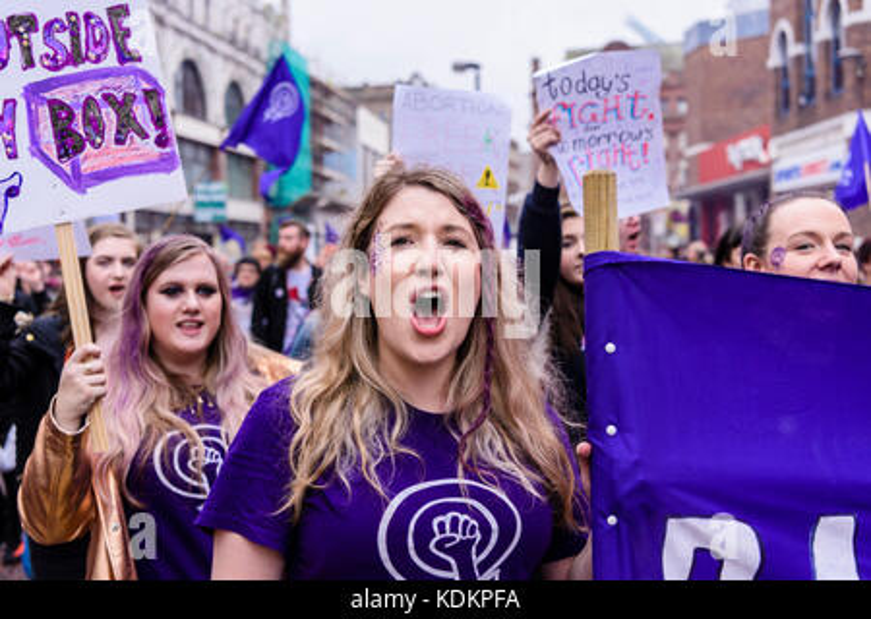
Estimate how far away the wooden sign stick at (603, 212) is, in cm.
187.5
